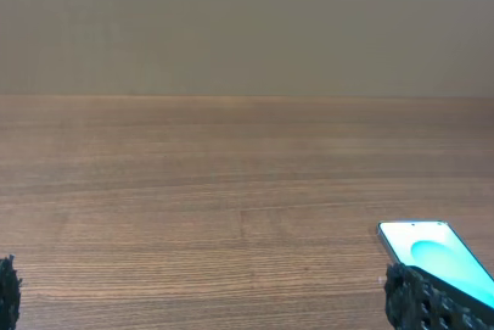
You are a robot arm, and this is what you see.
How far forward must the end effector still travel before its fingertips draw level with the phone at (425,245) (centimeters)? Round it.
20 cm
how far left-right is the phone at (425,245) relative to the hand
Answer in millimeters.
Right by 191 mm
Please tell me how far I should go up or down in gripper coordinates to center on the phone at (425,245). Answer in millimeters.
Down by 162 mm
